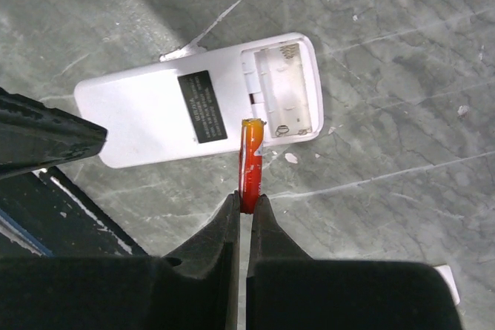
Give me the width of the dark label at (196, 85), please. Report lengths in cm. Answer: Something like 1.7 cm.
How long is the dark label at (196, 85) in actual size? Report lengths in cm. Answer: 3.6 cm end to end.
